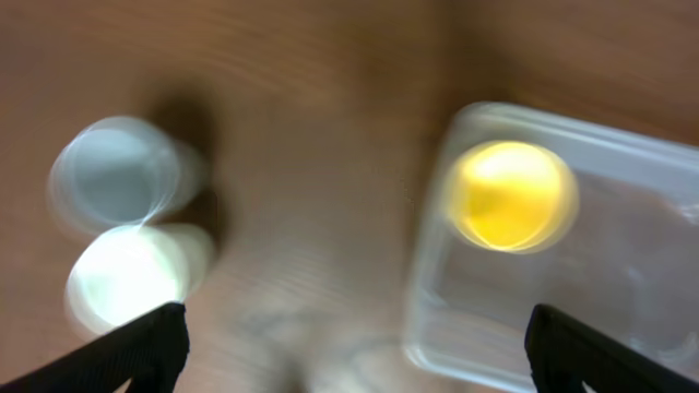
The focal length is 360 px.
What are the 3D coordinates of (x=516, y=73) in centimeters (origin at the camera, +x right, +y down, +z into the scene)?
(15.1, -11.4, 32.6)

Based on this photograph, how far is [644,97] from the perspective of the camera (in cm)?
32.5

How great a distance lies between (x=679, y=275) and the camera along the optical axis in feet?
1.08

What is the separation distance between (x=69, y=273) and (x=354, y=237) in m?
0.28

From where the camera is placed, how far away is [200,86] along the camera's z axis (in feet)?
1.09

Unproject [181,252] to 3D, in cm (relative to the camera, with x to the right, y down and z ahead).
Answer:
(-13.4, 4.3, 27.6)

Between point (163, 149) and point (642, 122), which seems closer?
point (163, 149)

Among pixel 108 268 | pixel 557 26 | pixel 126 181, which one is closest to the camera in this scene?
pixel 108 268

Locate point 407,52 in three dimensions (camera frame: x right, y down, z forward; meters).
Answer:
(0.051, -0.133, 0.327)

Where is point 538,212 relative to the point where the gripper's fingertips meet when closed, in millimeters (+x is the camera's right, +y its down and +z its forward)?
(132, -23, 152)

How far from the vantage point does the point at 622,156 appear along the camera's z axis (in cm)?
32.7

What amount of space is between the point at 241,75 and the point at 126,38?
0.379 ft

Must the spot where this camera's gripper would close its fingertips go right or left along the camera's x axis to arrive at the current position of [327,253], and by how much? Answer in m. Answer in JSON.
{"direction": "left", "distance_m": 0.023}

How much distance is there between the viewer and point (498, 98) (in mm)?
327

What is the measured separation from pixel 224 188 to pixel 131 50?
15.6cm

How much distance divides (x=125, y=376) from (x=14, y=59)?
16.05 inches

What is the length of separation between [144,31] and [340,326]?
334 mm

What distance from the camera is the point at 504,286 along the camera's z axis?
333 mm

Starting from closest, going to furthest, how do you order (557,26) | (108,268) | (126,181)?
(108,268) → (126,181) → (557,26)

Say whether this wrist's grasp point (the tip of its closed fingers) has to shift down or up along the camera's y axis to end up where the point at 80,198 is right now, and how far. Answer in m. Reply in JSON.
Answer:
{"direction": "up", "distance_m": 0.033}

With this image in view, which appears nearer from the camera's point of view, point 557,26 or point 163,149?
point 163,149

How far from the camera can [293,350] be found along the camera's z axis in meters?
0.34

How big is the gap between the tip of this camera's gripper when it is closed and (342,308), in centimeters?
25.2

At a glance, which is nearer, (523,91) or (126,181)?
(126,181)

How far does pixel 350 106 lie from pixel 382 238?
12.7cm

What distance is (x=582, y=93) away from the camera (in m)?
0.33

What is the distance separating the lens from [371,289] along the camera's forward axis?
13.22 inches
